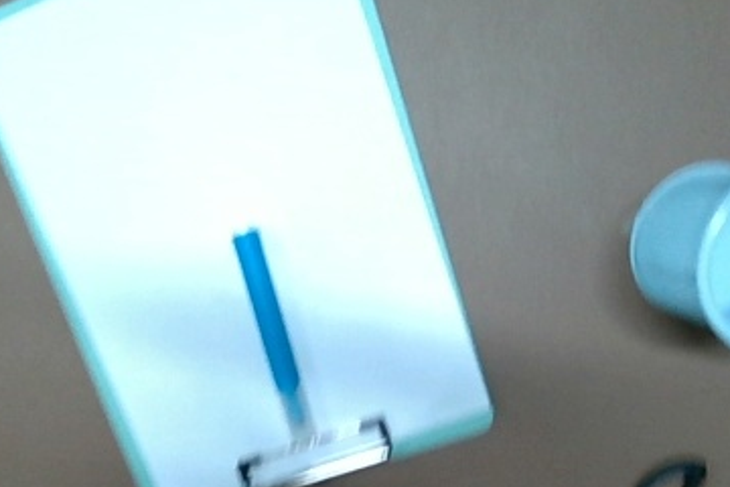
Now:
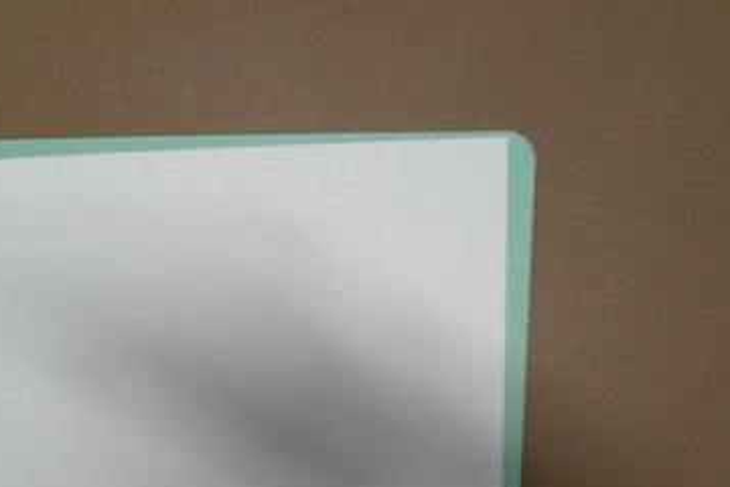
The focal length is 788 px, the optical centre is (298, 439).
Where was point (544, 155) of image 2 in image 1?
out of view
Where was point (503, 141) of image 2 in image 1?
out of view
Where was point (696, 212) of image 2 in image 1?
out of view
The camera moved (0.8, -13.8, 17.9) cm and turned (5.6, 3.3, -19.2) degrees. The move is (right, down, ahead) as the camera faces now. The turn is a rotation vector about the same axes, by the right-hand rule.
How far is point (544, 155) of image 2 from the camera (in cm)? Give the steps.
In image 1: out of view, so can't triangulate
Depth: about 24.6 cm
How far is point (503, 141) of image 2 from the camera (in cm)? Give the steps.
In image 1: out of view, so can't triangulate
Depth: about 24.6 cm
